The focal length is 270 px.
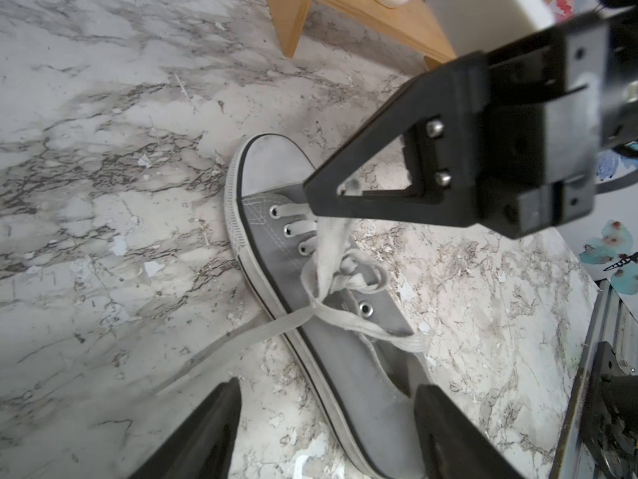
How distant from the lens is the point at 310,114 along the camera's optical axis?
0.32 metres

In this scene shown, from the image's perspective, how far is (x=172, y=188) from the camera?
20.5cm

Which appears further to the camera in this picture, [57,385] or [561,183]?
[57,385]

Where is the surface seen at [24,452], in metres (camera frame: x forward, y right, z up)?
(0.123, -0.132, -0.089)

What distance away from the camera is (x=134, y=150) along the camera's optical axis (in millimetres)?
205

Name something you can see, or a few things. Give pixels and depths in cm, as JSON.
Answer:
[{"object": "grey sneaker", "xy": [339, 344], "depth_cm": 17.8}]

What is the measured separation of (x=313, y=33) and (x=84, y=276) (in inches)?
16.25

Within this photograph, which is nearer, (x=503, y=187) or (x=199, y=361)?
(x=503, y=187)

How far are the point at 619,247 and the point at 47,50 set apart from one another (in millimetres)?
864

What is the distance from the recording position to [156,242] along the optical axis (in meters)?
0.18

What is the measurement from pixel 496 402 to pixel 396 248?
175 millimetres

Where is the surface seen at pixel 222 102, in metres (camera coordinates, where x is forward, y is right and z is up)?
(0.265, -0.093, 0.124)

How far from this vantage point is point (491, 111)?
0.336 feet

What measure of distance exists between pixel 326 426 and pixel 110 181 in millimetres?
216

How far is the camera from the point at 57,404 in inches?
5.23

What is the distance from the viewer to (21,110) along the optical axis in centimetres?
18.2

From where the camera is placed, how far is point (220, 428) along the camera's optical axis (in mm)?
81

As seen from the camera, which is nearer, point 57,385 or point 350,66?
point 57,385
